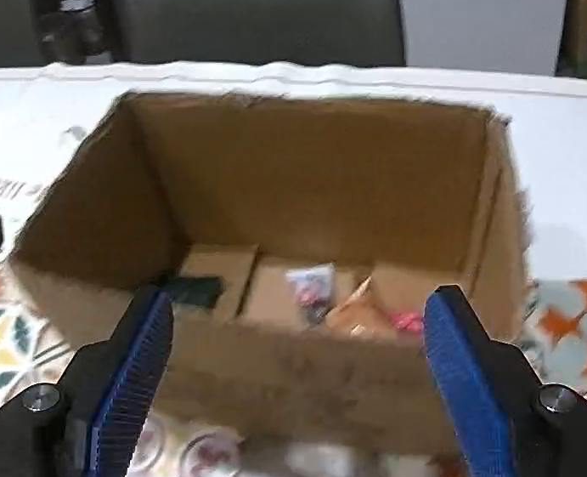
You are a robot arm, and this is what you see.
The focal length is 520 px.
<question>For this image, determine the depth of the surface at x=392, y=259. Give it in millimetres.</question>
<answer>369 mm</answer>
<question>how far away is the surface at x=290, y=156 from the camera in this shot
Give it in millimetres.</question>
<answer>316 mm</answer>
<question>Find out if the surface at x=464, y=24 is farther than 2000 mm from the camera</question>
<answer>no</answer>
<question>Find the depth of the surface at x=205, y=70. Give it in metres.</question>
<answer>0.618 m</answer>
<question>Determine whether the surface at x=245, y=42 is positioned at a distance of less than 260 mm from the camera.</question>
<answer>no</answer>
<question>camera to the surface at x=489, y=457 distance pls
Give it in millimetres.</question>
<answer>81 mm</answer>
